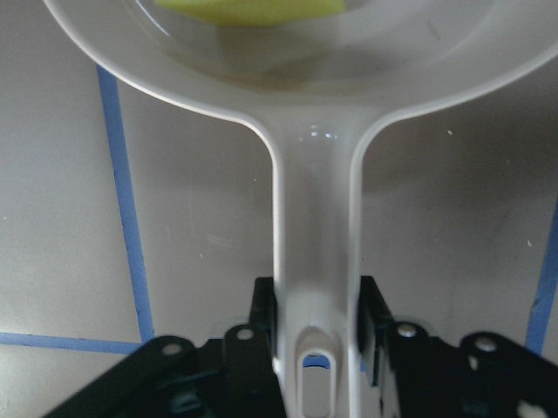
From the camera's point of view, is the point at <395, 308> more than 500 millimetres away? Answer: No.
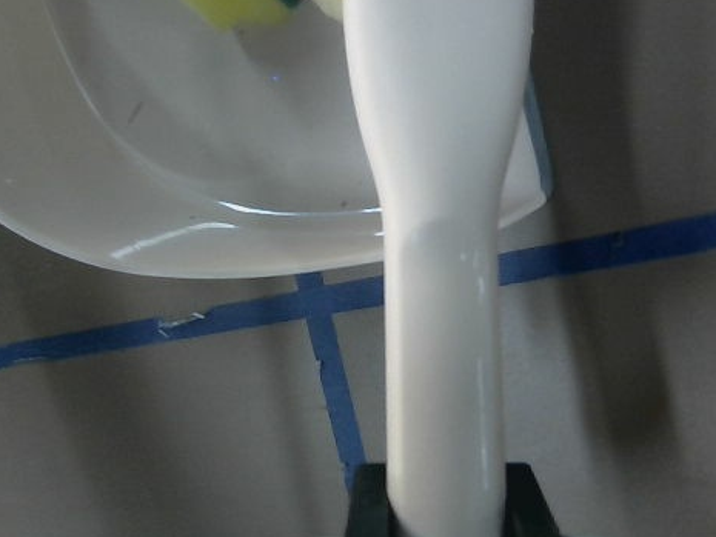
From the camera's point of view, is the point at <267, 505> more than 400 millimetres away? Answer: No.
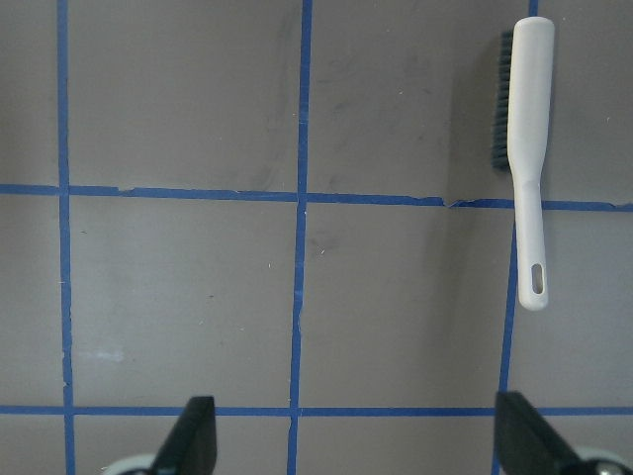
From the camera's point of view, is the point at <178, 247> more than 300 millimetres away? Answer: Yes.
